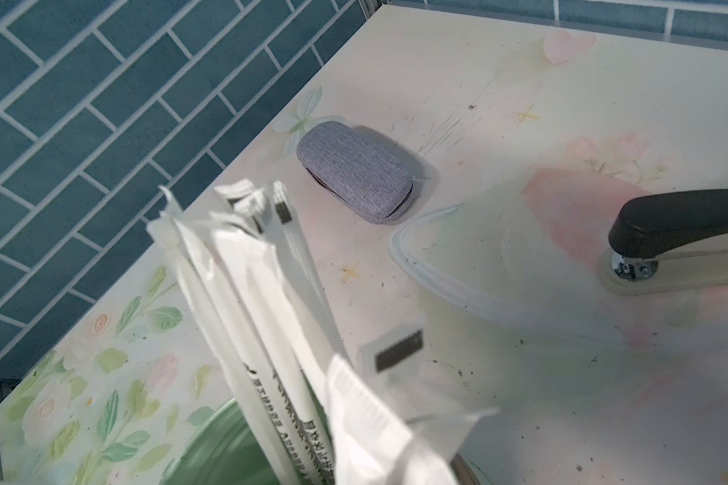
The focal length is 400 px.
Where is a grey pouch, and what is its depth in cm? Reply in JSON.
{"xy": [357, 170], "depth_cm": 37.5}
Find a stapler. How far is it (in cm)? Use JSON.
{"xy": [694, 239], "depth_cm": 22.4}
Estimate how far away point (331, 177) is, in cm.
38.8
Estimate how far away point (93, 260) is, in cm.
52.0
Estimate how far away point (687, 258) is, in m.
0.25
